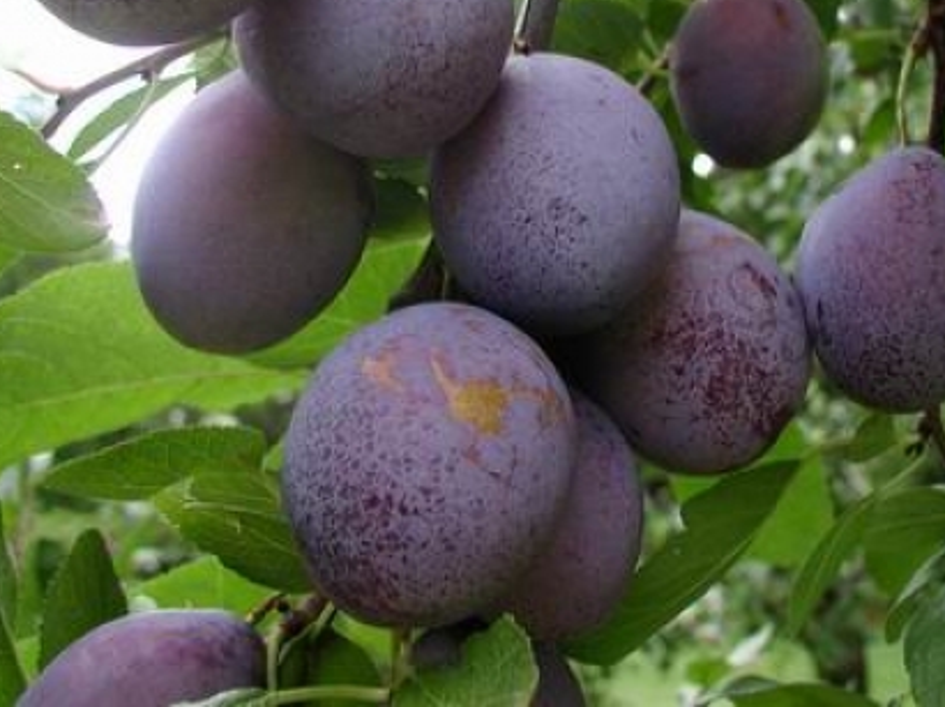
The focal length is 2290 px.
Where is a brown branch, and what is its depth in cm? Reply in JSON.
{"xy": [121, 77], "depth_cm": 33.7}
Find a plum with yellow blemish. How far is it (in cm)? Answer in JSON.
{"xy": [427, 464], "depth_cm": 29.5}
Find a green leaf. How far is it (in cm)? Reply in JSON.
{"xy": [688, 560], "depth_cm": 39.6}
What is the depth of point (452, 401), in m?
0.298
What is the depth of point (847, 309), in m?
0.365
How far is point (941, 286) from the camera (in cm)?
36.5
